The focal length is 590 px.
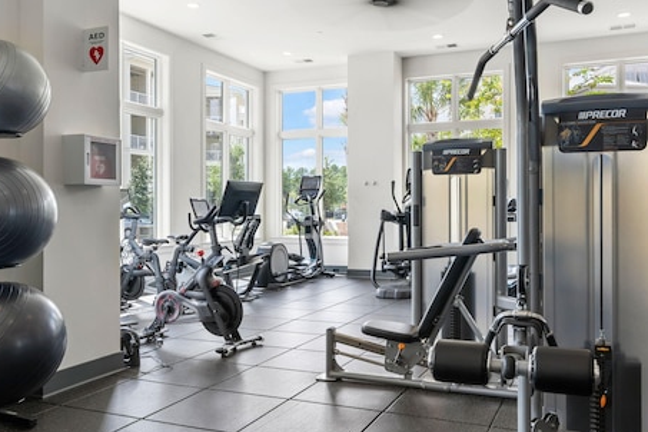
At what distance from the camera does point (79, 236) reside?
3835 mm

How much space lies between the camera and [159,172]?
872 centimetres

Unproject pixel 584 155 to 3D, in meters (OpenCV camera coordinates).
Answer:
(1.13, -0.26, 2.53)

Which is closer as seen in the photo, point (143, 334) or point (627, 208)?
point (627, 208)

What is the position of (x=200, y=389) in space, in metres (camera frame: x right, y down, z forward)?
(-0.77, 1.09, 3.74)

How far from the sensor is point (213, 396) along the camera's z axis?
3591mm

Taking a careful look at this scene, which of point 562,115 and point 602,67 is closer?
point 562,115

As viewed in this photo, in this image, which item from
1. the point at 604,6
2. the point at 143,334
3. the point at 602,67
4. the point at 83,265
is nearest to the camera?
the point at 83,265

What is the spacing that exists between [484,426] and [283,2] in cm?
591

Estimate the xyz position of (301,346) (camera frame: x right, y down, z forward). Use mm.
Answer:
(-186, 1080, 4872)

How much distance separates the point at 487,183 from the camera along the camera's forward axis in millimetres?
4248

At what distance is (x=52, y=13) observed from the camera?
3716mm

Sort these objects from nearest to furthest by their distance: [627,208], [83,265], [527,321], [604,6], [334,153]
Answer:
1. [527,321]
2. [627,208]
3. [83,265]
4. [604,6]
5. [334,153]

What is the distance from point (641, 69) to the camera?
8857 mm

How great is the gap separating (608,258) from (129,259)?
6.27 metres

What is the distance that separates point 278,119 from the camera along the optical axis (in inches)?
443

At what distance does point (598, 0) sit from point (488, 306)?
498 centimetres

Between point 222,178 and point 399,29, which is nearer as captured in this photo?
point 399,29

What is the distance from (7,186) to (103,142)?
1.10m

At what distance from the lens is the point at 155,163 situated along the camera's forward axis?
8706 mm

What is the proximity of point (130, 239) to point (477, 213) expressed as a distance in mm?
4168

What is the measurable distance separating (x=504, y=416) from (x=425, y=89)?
7897 millimetres

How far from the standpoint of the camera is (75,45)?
385 cm
